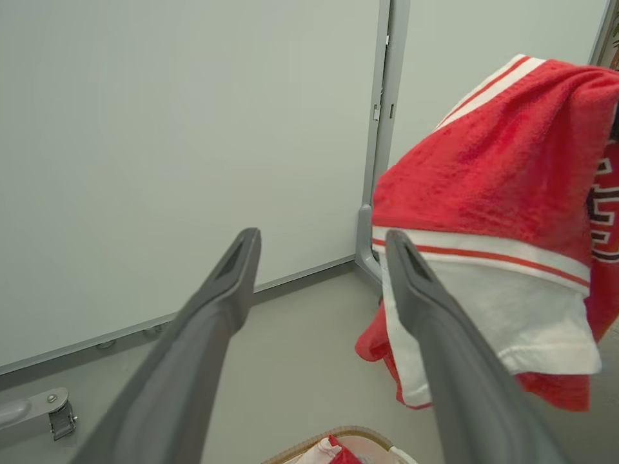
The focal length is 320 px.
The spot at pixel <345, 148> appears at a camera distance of 29 inches.
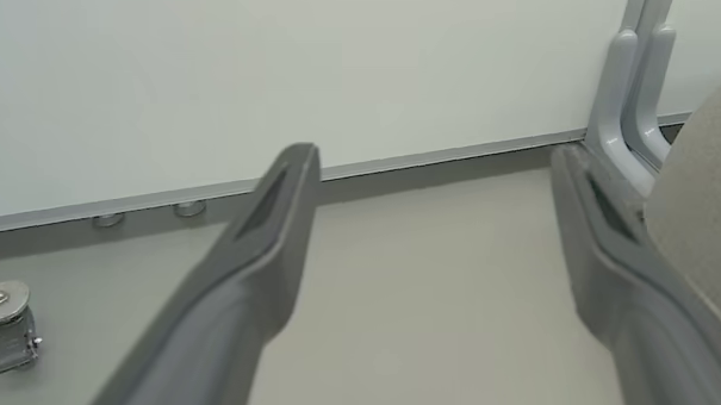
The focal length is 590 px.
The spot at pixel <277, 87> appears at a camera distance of 25 inches.
